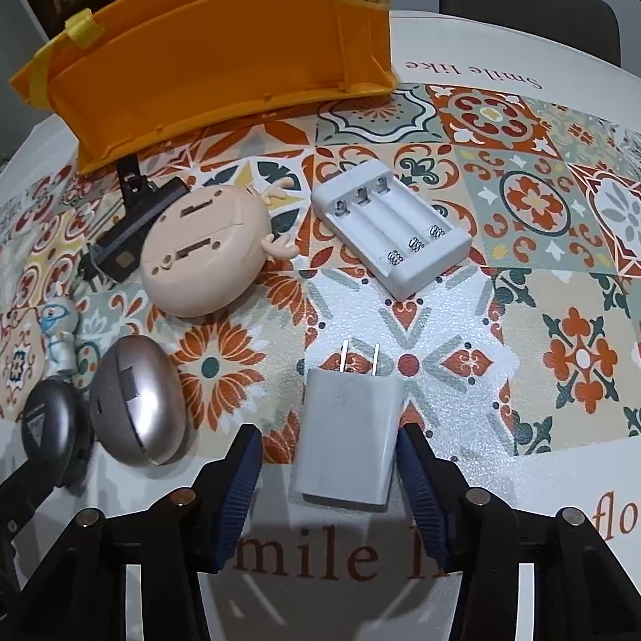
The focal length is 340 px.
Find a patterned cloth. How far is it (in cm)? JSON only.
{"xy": [600, 309], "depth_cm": 13.9}
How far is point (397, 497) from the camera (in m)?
0.127
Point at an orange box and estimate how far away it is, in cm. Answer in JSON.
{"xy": [208, 73], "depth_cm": 17.4}
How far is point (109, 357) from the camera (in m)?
0.133
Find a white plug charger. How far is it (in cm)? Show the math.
Location: (351, 413)
Opposite edges: (302, 413), (397, 427)
Apparent size = √((397 − 302)² + (427 − 413)²) = 96 px
Physical size ≈ 3.4 cm
Distance from the camera = focal length × physical size / apparent size = 340 × 3.4 / 96 = 12.0 cm
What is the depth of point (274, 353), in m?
0.153
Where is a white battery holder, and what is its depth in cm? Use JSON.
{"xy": [391, 228], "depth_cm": 15.9}
